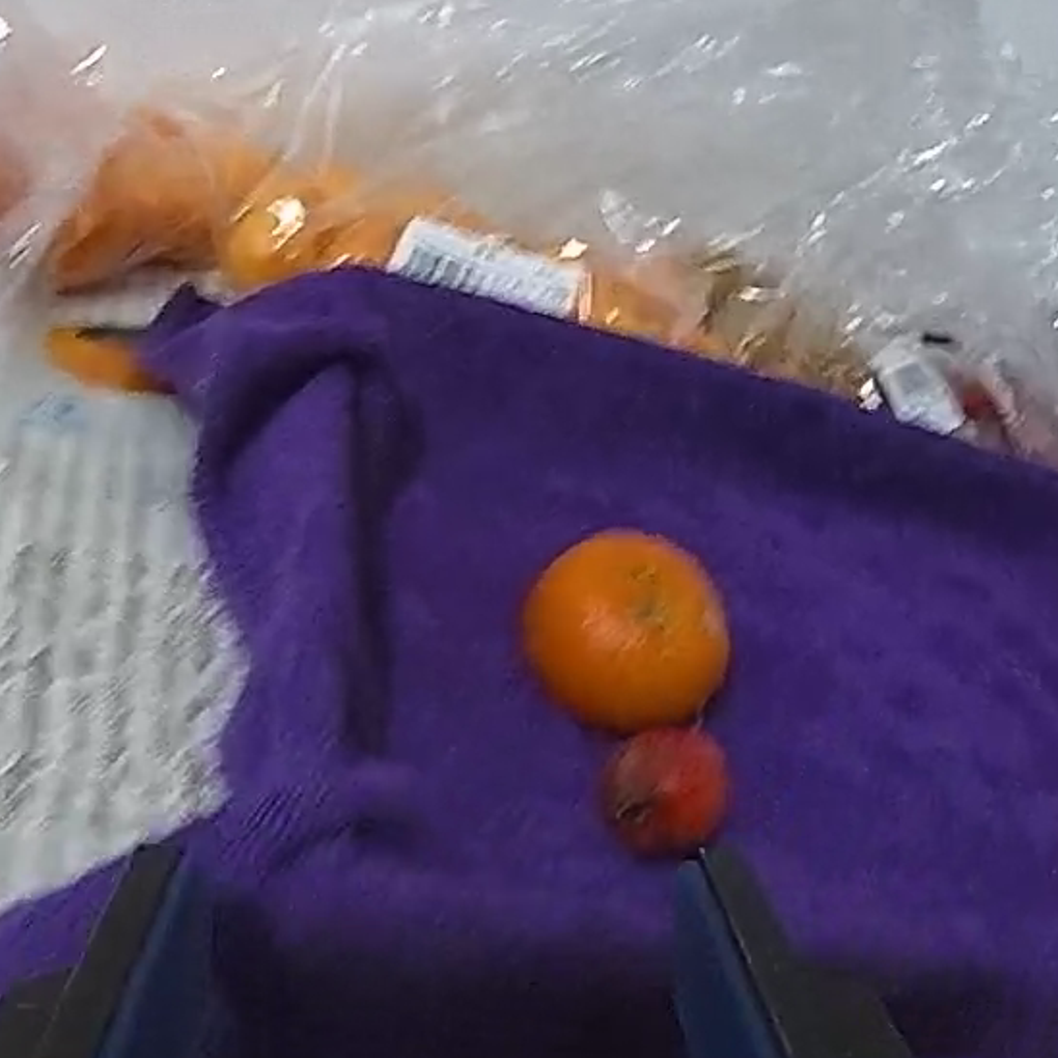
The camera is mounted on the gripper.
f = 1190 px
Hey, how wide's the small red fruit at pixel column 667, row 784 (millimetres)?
23 mm
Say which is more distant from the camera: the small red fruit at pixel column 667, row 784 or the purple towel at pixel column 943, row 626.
the purple towel
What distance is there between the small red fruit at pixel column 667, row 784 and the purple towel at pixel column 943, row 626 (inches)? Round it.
6 in
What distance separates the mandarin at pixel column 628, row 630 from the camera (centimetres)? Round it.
22 cm
